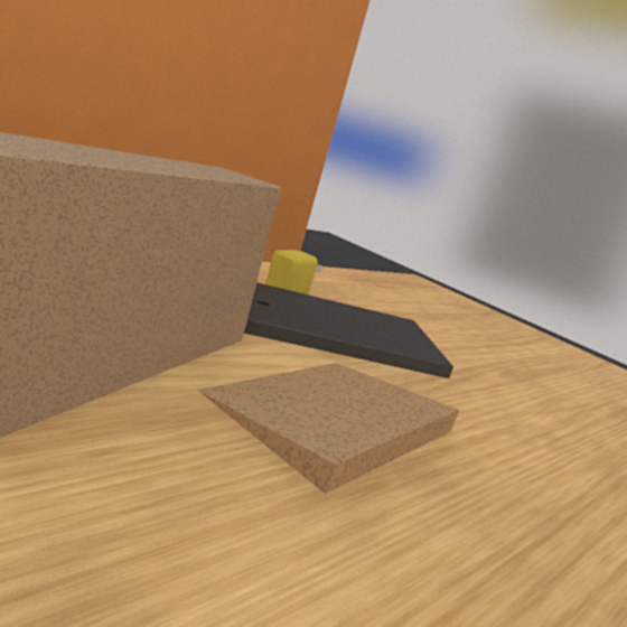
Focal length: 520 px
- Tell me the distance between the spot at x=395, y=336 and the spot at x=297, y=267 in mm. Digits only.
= 101
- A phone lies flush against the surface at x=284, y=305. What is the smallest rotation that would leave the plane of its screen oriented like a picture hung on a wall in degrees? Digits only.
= 90
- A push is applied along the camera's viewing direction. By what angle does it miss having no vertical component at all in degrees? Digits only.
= 17
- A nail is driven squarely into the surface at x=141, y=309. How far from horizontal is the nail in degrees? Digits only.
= 0
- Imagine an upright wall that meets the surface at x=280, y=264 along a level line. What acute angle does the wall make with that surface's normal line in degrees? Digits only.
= 90
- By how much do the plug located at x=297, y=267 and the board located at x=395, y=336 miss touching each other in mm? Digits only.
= 8
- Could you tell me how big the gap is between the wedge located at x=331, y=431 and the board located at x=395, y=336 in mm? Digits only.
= 15
